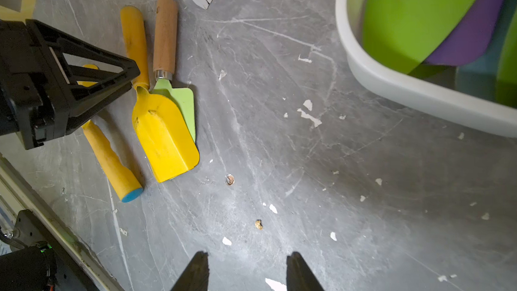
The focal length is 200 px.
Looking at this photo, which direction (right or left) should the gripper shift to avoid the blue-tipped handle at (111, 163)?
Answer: Right.
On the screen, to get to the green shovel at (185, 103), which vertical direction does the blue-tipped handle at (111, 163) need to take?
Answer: Up.
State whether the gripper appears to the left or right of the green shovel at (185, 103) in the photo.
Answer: Right.
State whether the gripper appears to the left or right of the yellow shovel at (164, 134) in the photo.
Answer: Right.
